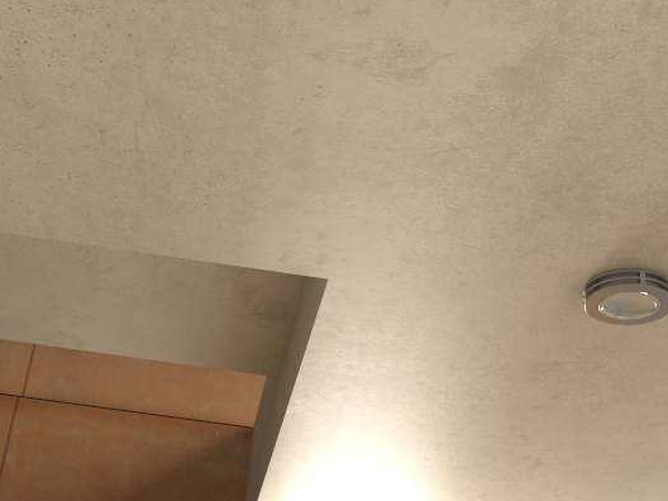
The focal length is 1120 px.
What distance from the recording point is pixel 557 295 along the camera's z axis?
2.35 m

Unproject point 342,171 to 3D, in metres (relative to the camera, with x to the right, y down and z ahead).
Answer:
(0.01, -0.14, 2.01)

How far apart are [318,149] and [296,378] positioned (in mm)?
1011

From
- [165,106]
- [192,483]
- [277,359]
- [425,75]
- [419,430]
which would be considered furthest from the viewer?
[192,483]

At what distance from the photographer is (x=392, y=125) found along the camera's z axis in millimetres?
1882

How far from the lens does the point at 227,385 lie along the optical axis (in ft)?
16.4

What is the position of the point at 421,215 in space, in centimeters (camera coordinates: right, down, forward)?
(16, -7, 212)

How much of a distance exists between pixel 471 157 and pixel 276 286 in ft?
3.96

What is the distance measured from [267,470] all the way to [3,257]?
1053 millimetres

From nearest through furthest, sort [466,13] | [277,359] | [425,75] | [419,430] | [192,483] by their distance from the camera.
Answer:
[466,13], [425,75], [419,430], [277,359], [192,483]

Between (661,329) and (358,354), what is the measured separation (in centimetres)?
69

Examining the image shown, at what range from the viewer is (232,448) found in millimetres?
4751

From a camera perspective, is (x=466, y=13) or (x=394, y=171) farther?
(x=394, y=171)

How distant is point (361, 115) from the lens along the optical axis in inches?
73.4

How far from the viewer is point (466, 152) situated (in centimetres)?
193

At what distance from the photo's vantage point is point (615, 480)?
10.8 ft

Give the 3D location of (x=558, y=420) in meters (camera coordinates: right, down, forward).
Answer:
(0.58, 0.44, 2.93)

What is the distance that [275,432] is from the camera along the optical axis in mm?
3358

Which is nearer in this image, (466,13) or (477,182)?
(466,13)

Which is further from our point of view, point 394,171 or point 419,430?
point 419,430

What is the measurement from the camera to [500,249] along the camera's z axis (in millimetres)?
2205

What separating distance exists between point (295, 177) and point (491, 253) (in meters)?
0.44

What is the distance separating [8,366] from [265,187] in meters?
3.15
